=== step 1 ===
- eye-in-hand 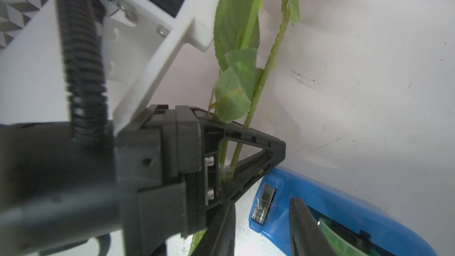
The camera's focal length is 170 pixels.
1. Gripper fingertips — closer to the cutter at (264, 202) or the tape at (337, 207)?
The cutter
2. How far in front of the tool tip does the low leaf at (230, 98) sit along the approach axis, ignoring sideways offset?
1.1in
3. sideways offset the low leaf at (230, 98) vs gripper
0.5in to the left
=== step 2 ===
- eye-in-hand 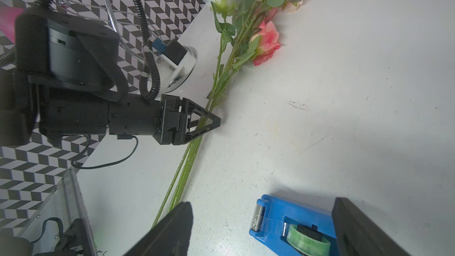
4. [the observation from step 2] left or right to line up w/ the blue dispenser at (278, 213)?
Right
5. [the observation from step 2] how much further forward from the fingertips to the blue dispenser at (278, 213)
3.0in
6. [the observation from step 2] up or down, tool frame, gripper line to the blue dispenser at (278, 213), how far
4.7in down
